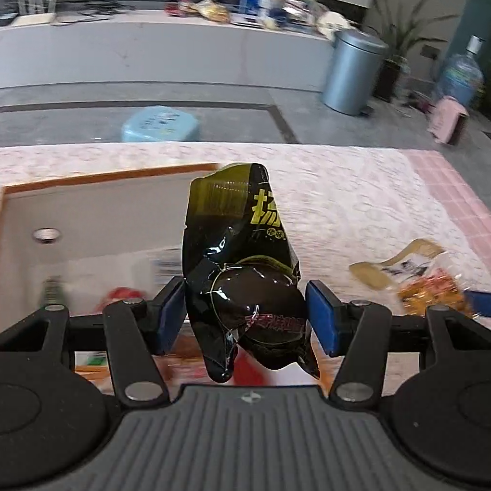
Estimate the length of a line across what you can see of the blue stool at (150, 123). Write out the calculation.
Actual size ≈ 24.0 cm
Endpoints: (124, 124), (199, 122)
Apparent size = √((199 − 124)² + (124 − 122)²) = 75 px
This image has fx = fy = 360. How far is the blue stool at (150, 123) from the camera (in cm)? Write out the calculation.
Depth = focal length × actual size ÷ apparent size = 360 × 24.0 ÷ 75 = 115.2 cm
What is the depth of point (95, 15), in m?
1.428
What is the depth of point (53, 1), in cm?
135.8
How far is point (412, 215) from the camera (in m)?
0.548
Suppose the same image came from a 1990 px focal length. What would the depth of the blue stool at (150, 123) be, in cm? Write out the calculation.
Depth = focal length × actual size ÷ apparent size = 1990 × 24.0 ÷ 75 = 636.8 cm
